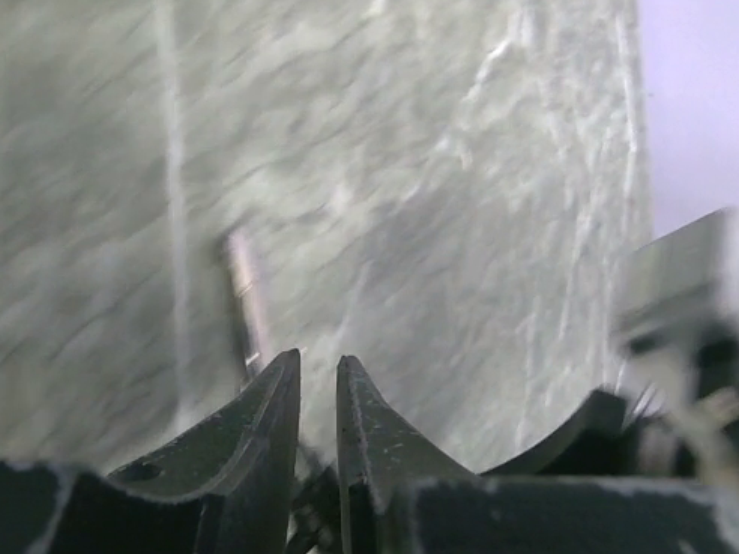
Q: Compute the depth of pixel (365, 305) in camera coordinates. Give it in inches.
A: About 9 inches.
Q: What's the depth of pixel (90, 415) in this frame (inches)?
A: About 6 inches.
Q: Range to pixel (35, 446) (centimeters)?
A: About 14 centimeters.
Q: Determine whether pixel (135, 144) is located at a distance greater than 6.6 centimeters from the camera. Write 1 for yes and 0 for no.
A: 1
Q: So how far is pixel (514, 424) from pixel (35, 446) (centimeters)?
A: About 26 centimeters.
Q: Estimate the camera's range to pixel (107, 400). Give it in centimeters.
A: About 16 centimeters.
